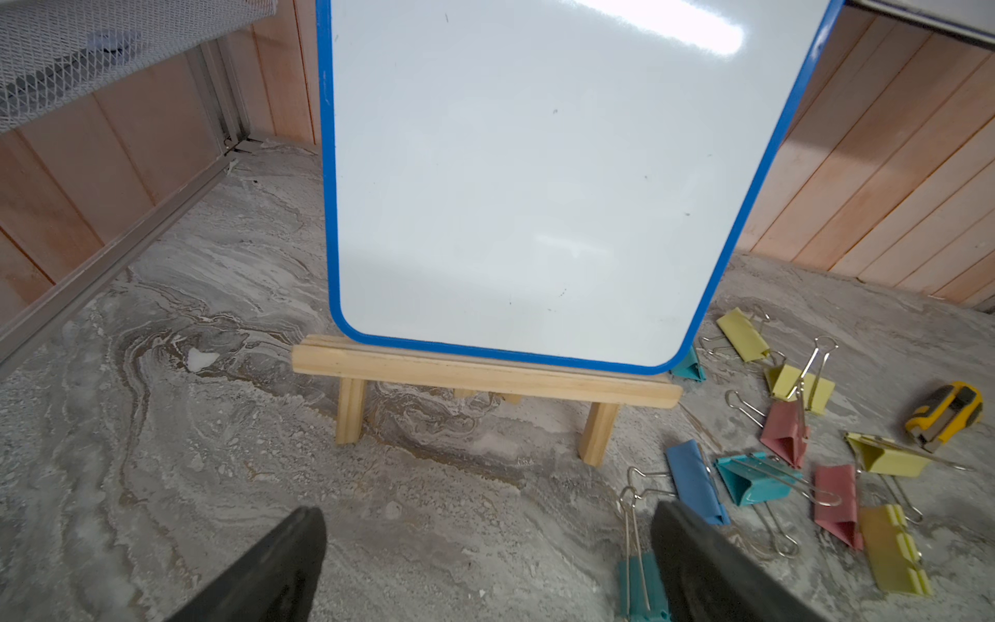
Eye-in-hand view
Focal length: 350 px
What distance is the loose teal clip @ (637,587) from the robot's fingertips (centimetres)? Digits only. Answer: 16.5
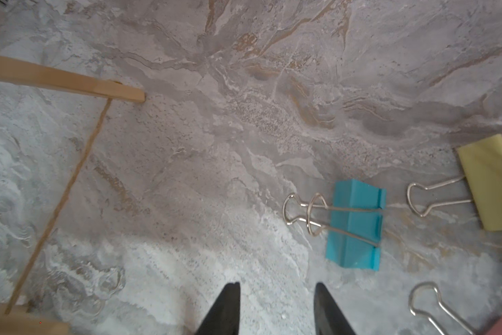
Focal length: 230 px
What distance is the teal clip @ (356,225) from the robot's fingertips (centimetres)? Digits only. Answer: 6.9
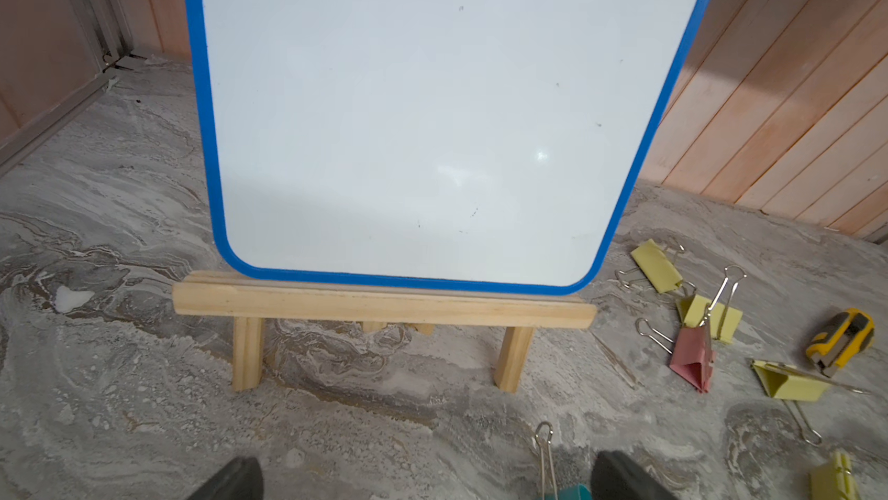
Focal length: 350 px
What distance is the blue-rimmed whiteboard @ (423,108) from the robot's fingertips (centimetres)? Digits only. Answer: 12.8
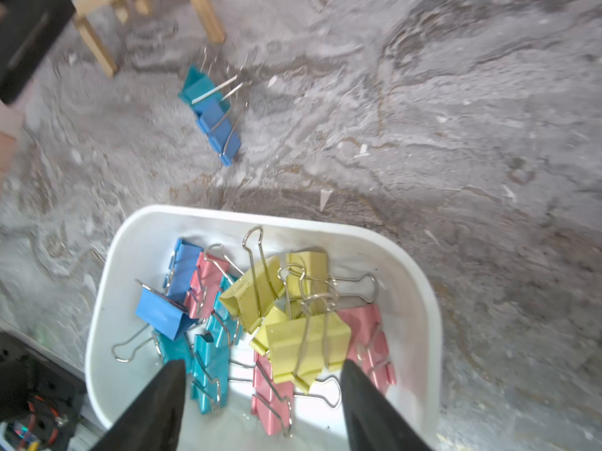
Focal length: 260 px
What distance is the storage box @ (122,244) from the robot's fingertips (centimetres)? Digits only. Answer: 18.6
